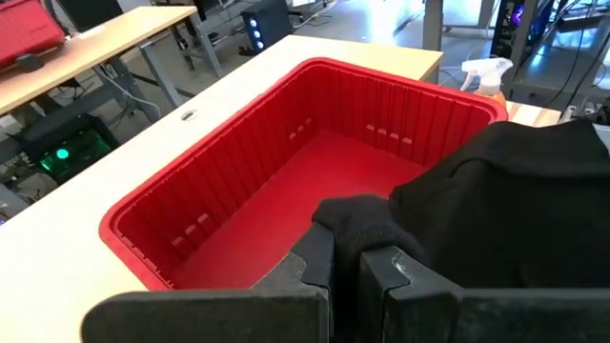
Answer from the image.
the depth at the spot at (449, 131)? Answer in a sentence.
It's 22.9 inches away.
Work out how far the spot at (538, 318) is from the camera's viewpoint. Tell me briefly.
1.4 inches, roughly.
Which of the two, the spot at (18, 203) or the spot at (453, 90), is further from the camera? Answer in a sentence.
The spot at (18, 203), it's more distant.
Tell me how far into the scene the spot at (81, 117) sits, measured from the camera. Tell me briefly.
About 86.0 inches from the camera.
